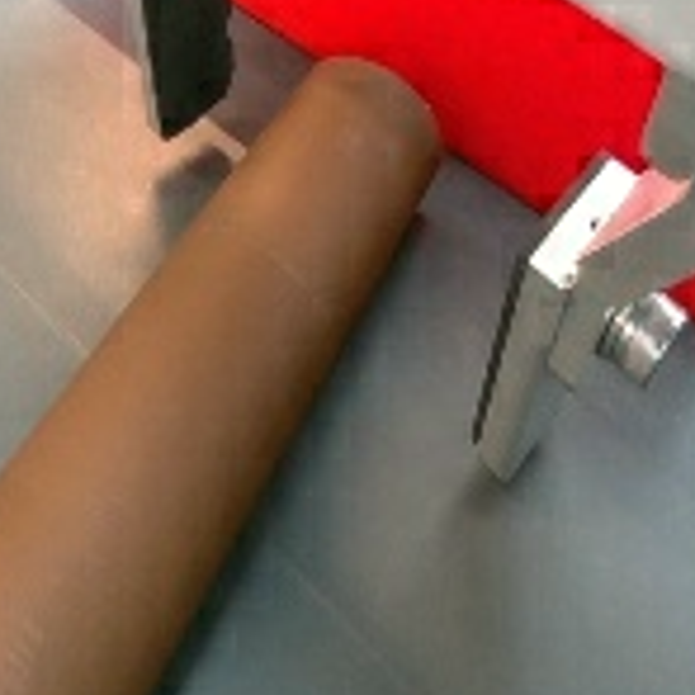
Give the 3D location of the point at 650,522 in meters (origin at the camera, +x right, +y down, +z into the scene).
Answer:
(0.054, 0.024, 0.134)

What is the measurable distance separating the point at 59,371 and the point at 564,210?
0.093 metres

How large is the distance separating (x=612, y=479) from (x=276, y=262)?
0.224ft

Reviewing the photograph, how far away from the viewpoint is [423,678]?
0.115 metres

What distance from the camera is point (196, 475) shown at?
10.6cm

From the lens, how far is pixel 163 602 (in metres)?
0.099

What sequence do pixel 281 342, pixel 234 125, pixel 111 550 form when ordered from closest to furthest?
pixel 111 550 < pixel 281 342 < pixel 234 125

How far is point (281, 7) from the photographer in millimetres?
198

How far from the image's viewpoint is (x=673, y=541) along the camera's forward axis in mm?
132

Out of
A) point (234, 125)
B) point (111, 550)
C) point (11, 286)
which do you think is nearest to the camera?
point (111, 550)

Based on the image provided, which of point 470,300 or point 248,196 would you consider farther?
point 470,300

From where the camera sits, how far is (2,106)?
0.581 ft

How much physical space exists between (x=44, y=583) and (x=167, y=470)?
0.020 metres

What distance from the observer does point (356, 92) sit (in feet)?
0.501

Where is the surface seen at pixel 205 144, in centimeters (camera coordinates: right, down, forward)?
(-3.4, -3.7, 17.6)

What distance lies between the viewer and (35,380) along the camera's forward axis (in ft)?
0.446

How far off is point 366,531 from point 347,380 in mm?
25

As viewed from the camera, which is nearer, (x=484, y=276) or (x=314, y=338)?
(x=314, y=338)

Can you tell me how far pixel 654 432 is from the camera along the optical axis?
0.474 ft

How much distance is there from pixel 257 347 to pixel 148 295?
0.020 metres

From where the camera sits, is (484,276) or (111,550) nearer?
(111,550)

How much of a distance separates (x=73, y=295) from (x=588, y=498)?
10.4 cm

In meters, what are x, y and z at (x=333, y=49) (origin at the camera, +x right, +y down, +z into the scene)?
(-0.004, -0.058, 0.193)
